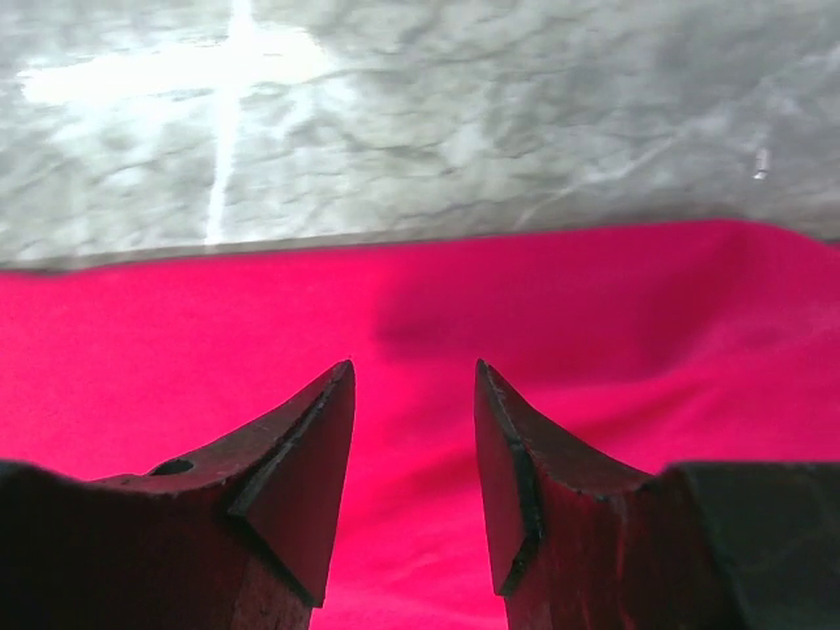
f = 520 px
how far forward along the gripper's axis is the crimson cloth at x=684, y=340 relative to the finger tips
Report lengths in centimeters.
1.9 cm
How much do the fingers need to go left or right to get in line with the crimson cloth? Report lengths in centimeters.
8.7 cm right
